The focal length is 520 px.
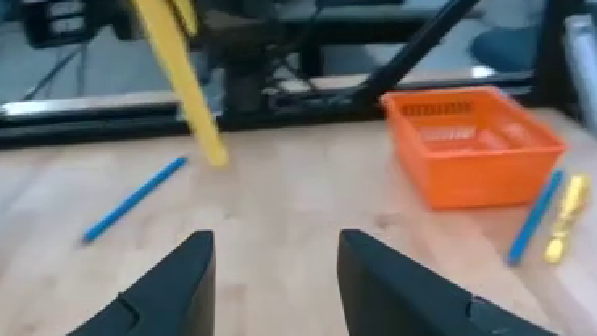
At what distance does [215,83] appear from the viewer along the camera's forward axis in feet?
2.179

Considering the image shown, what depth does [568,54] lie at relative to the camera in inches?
24.49

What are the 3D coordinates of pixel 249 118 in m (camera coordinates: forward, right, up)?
(0.622, -0.060, 0.059)

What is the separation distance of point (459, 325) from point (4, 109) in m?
0.766

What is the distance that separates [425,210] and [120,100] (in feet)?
1.478

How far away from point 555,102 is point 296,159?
328mm

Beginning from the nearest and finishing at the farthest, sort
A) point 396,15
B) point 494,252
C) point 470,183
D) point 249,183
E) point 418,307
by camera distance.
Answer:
point 418,307
point 494,252
point 470,183
point 249,183
point 396,15

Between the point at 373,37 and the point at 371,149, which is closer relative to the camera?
the point at 371,149

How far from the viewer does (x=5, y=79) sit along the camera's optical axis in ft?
11.154

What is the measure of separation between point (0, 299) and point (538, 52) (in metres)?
0.619

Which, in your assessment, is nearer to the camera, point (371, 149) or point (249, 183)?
point (249, 183)

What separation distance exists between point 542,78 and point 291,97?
29.6 cm

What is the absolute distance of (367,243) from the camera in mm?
101

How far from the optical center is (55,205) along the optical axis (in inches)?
18.63

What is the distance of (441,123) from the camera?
1.883 feet

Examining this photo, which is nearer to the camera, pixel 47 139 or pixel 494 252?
pixel 494 252

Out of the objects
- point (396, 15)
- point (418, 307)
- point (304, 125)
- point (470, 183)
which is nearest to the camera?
point (418, 307)

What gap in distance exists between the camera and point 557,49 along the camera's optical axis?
0.630 m

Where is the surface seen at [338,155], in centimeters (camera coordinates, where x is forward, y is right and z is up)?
(55.7, 3.9, 1.3)

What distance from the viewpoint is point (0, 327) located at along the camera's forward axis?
0.331 m

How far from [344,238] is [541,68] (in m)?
0.620

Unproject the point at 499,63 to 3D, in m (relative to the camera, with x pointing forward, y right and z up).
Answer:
(1.821, 0.657, 0.346)

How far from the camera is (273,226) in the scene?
438 millimetres
